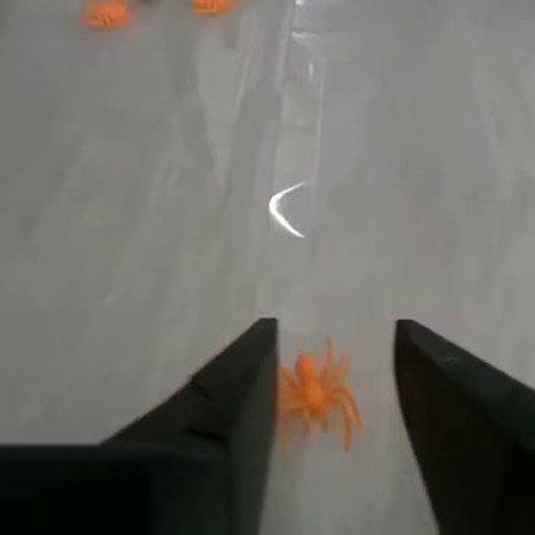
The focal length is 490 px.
Prompt: How far must the jaws travel forward to reach the level of the spider at (315,393)?
Response: 2.2 centimetres or so.

Prompt: What two moves in the plane perpendicular to the gripper's axis would put the TCP in line with the spider at (315,393)?
Response: Move the gripper 0.6 centimetres left and 2.7 centimetres down.

